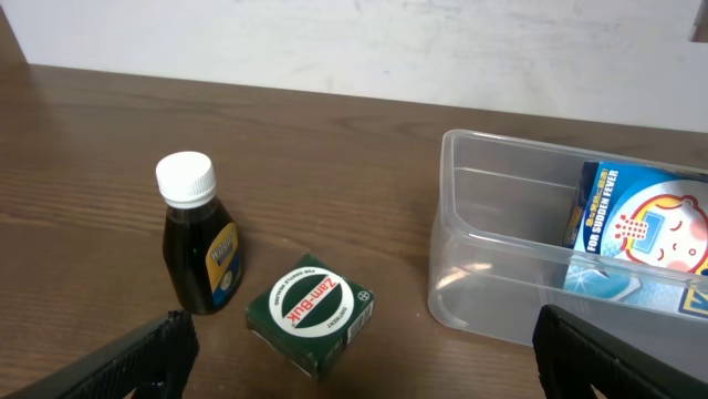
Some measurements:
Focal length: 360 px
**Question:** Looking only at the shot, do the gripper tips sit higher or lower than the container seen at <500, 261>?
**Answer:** lower

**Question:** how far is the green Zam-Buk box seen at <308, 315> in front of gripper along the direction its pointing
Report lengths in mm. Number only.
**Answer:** 104

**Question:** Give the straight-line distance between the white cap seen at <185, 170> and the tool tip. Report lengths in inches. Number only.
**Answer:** 6.0

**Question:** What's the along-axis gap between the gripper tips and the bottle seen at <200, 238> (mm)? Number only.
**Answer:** 112

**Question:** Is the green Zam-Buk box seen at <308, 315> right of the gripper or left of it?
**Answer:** left

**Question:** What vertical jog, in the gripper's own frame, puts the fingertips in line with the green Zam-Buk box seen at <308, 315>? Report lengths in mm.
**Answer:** 95 down

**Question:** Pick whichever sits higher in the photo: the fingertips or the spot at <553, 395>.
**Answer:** the fingertips

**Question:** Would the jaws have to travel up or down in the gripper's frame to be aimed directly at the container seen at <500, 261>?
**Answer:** down

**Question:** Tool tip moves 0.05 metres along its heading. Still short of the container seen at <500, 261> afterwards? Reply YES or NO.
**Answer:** YES

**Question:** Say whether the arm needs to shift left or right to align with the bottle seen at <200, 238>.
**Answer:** left

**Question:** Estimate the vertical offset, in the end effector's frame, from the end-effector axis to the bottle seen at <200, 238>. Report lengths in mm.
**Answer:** 43 down

